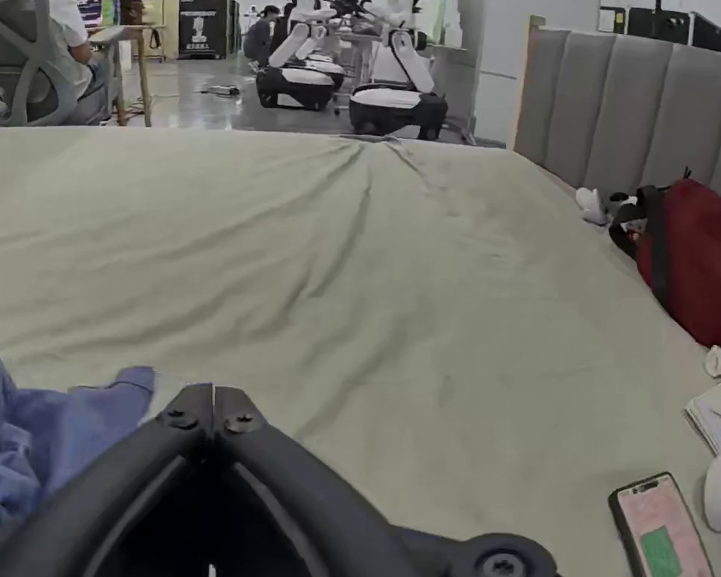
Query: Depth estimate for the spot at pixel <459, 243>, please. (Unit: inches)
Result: 23.8 inches
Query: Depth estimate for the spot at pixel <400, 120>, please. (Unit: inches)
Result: 112.0 inches
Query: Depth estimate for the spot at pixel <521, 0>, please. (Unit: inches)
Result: 99.0 inches
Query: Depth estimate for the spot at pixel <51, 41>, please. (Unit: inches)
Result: 35.7 inches
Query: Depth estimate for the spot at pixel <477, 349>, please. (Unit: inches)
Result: 16.4 inches
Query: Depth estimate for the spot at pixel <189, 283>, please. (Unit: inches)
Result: 16.4 inches
